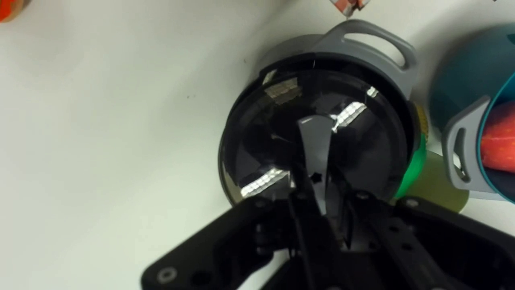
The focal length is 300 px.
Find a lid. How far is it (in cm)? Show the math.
Position in the image: (262, 146)
Opposite edges: (222, 137), (404, 133)
Apparent size = √((404 - 222)² + (137 - 133)²) = 182 px
Real size ≈ 10.1 cm
Distance from the camera = focal length · real size / apparent size = 300 · 10.1 / 182 = 16.6 cm
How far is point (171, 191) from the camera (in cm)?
30.6
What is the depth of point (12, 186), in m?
0.320
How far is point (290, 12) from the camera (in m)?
0.229
